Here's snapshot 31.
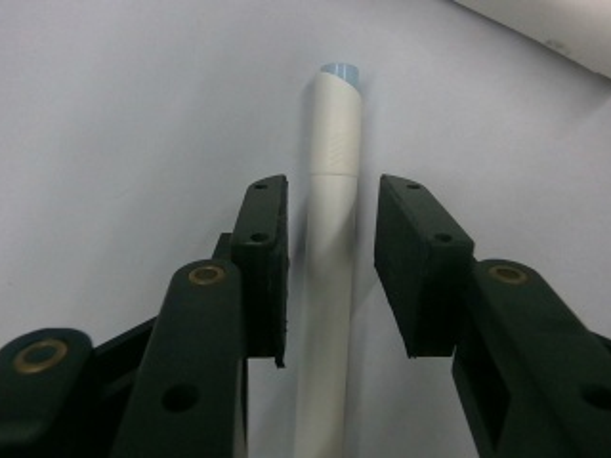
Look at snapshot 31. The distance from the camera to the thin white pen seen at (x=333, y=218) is 104 mm.
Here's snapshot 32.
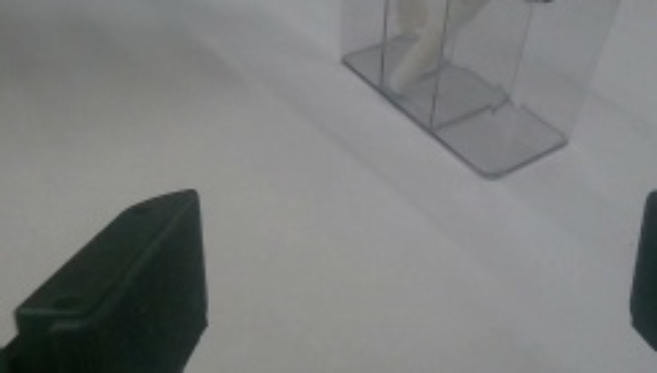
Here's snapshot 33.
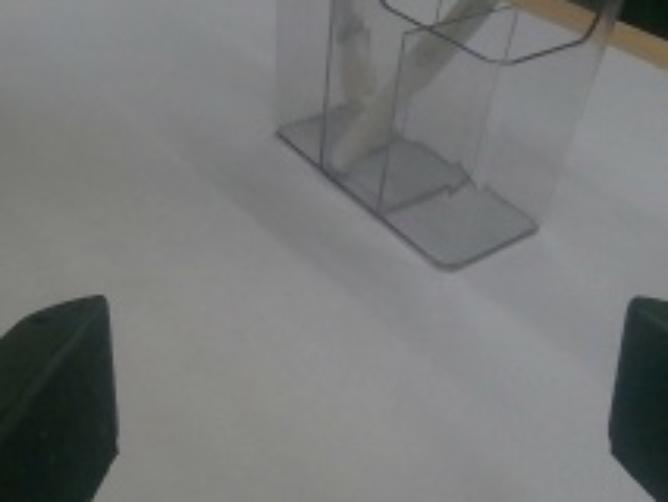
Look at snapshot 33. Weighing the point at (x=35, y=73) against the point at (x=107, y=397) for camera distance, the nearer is the point at (x=107, y=397).
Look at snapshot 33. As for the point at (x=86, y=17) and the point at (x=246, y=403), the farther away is the point at (x=86, y=17).
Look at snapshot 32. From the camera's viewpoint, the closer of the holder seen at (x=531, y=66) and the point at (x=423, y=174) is the holder seen at (x=531, y=66).
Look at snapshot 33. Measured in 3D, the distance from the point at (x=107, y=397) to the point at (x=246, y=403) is 125 mm.
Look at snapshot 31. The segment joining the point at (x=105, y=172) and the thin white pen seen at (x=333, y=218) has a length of 70 mm.
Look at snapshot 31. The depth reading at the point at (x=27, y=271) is 125 mm.
